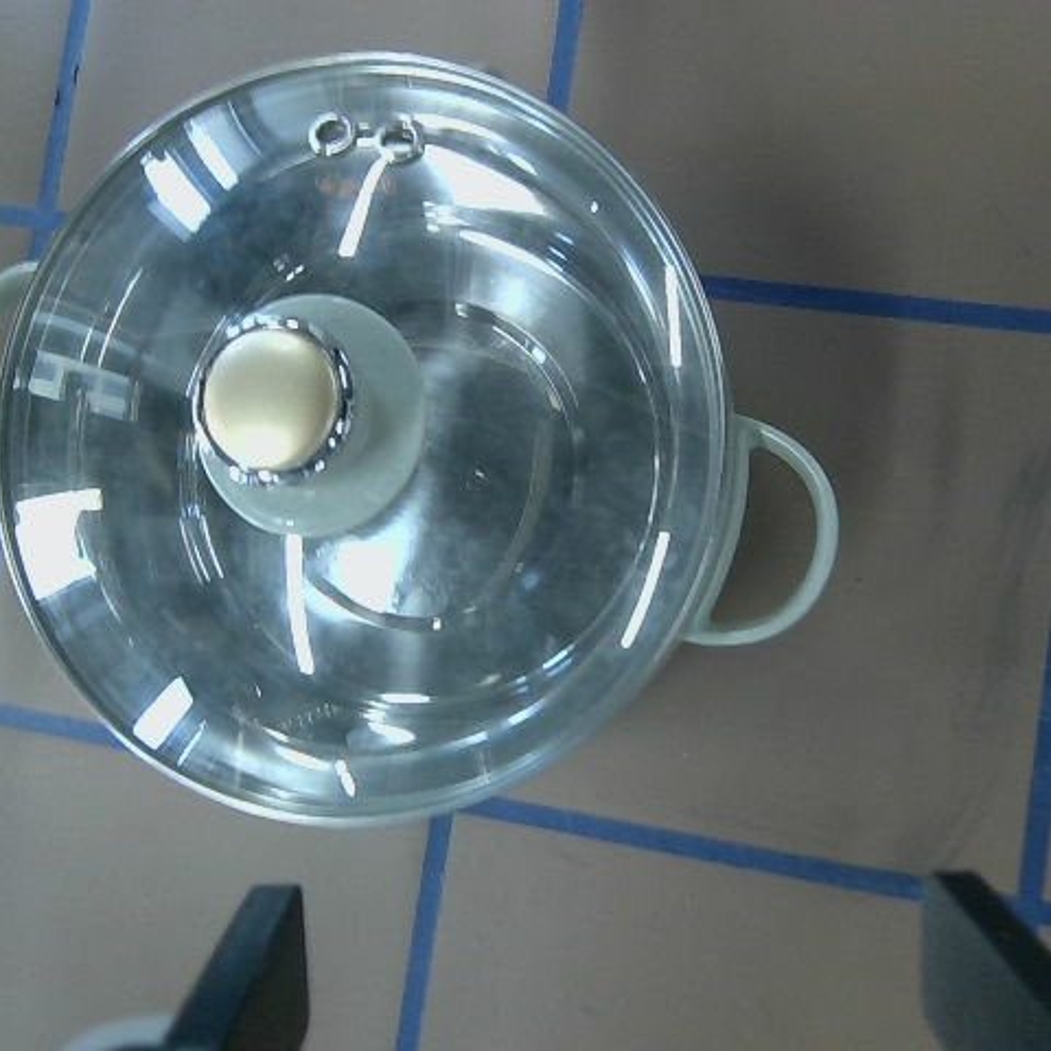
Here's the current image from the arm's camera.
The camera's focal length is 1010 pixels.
I'm curious, is the lid narrower than 10 cm? Write 1 for yes and 0 for no. 0
hey, quick one: which side does the lid need to scoot toward to be centred horizontally in the picture? right
